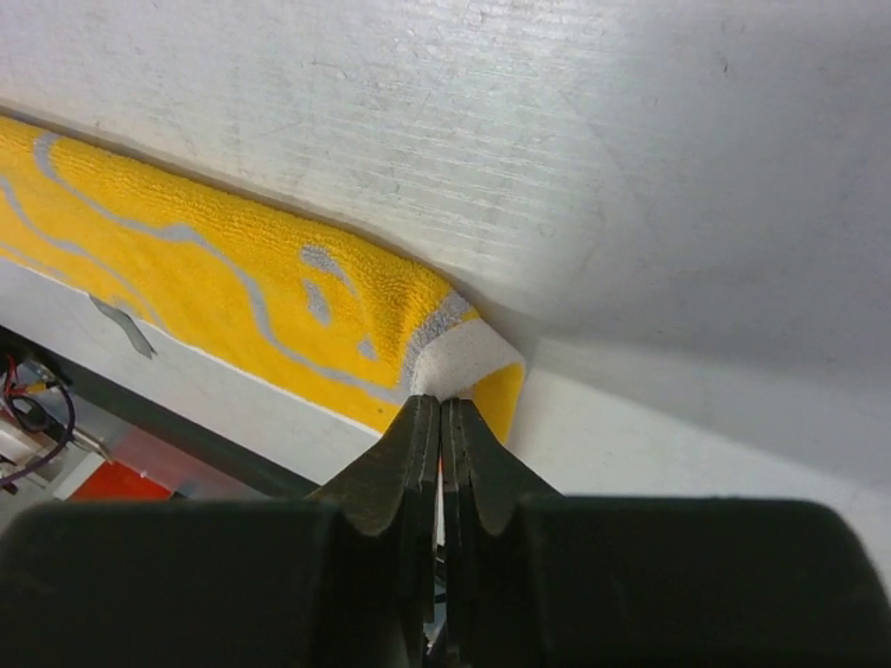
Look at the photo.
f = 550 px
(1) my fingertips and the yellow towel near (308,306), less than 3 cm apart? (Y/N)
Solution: N
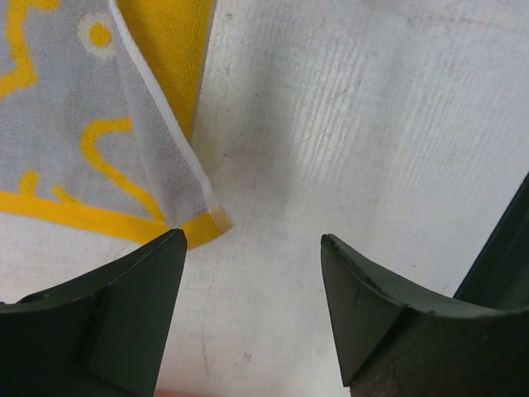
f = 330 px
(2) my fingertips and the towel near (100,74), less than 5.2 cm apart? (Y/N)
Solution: N
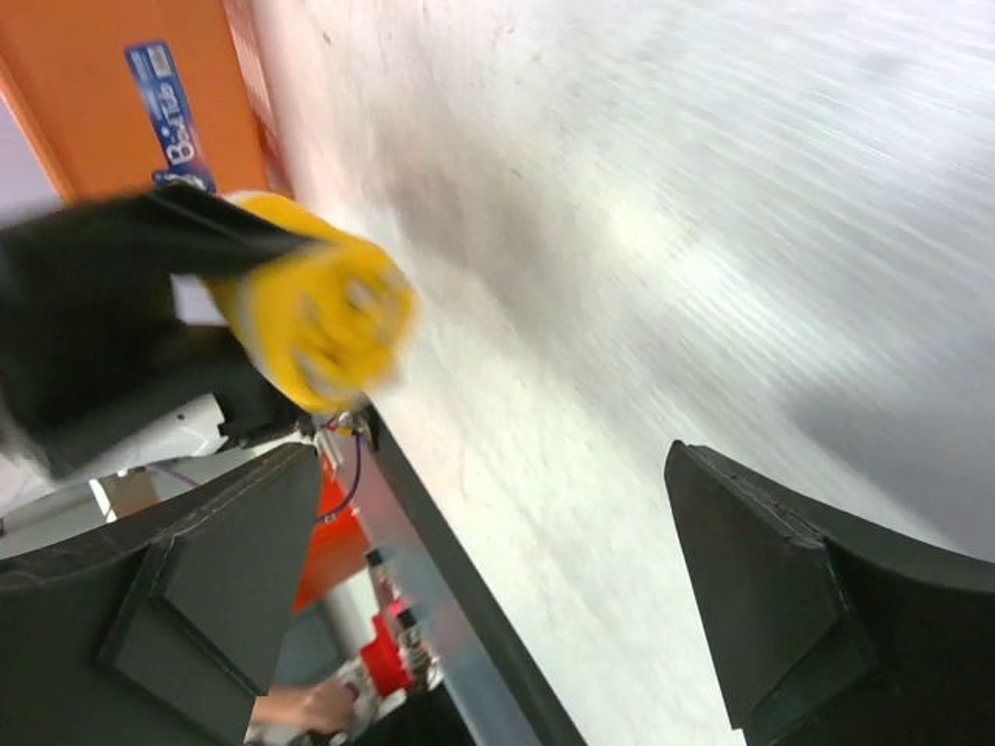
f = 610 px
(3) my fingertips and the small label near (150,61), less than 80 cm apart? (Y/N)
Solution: Y
